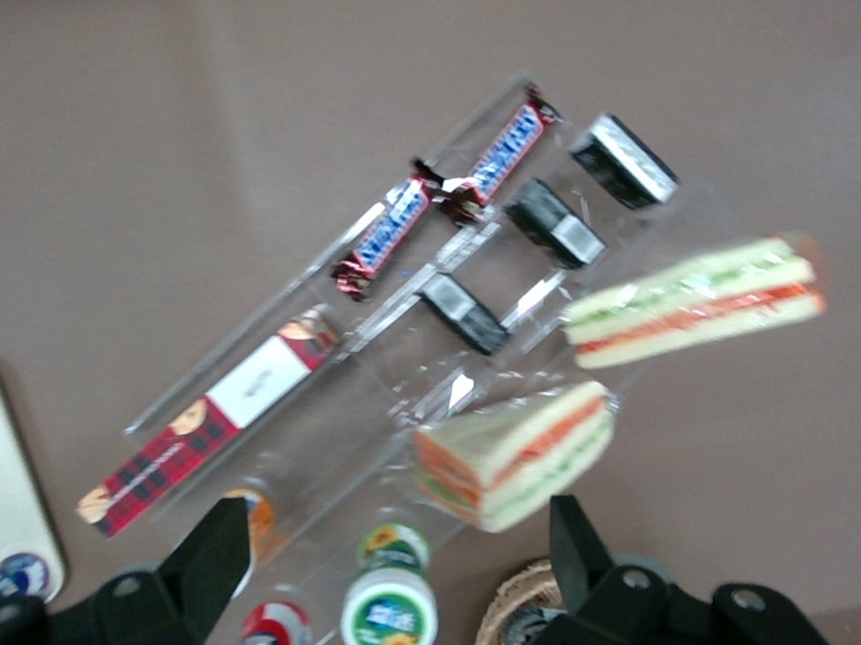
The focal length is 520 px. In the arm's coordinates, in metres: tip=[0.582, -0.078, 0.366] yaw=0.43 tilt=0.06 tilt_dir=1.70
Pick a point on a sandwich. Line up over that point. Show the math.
Sandwich: at (491, 466)
Where the gripper would land: (422, 350)
Error right in the image ~ 0.041 m
Error up in the image ~ -0.034 m
Image right, in the arm's axes = (cos(yaw), sin(yaw)) = (cos(0.43), sin(0.43)) = (0.909, 0.417)
Image up, in the arm's axes = (-sin(yaw), cos(yaw)) = (-0.417, 0.909)
Move = error right * image right + error up * image up = 0.041 * (0.909, 0.417) + (-0.034) * (-0.417, 0.909) = (0.051, -0.014) m
Target = tip + move = (0.582, -0.078) + (0.051, -0.014) = (0.633, -0.092) m
Distance to move = sqrt(0.051**2 + (-0.014)**2) = 0.053 m
Lined up before moving (within 0.02 m)? 0.053 >= 0.02, so no
